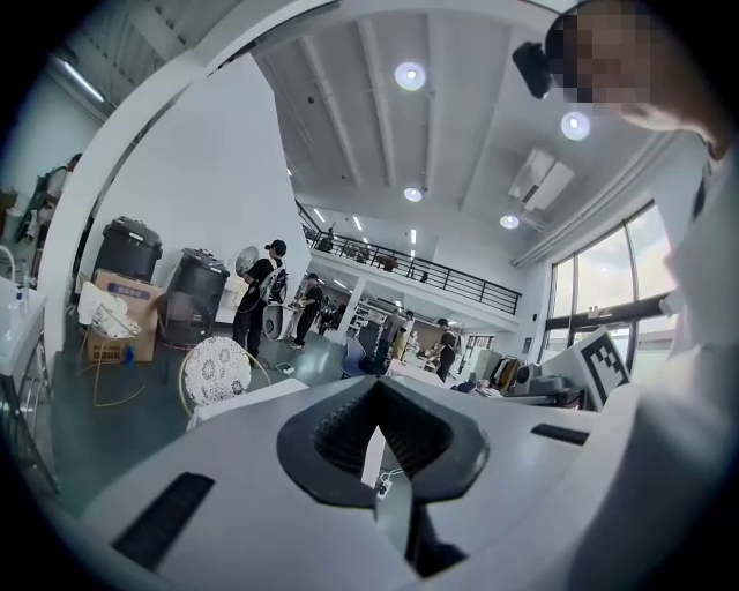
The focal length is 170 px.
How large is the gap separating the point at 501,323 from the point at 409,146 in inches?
238.11

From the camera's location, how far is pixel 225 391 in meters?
0.679

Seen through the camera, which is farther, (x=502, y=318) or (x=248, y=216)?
(x=502, y=318)

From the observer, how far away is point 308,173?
635.4cm

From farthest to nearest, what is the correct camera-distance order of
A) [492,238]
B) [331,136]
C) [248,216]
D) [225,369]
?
[492,238], [331,136], [248,216], [225,369]

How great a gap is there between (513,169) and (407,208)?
3.656 metres

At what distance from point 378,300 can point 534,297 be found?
5.568 m

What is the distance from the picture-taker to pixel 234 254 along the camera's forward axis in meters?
2.309

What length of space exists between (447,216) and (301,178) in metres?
6.456

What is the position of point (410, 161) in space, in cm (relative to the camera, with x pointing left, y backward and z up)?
(-124.7, -471.6, 424.3)

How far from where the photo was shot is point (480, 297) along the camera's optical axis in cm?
499.2

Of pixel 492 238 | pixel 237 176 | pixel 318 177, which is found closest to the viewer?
pixel 237 176

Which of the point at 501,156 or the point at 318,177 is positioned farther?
the point at 318,177

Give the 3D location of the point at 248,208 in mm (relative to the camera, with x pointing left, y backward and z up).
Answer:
(1899, -2220, 1324)

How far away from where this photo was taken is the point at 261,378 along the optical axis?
1806 millimetres

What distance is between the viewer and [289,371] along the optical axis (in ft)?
7.255

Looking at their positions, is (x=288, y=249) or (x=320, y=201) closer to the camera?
(x=288, y=249)

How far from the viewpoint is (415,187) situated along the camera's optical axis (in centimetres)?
436.5

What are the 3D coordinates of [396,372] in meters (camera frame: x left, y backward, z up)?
(-0.263, -1.719, -0.824)

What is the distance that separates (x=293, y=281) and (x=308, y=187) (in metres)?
5.352

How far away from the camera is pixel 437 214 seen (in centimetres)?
571.7

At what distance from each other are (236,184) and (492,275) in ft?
22.776

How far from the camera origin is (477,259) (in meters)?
5.479
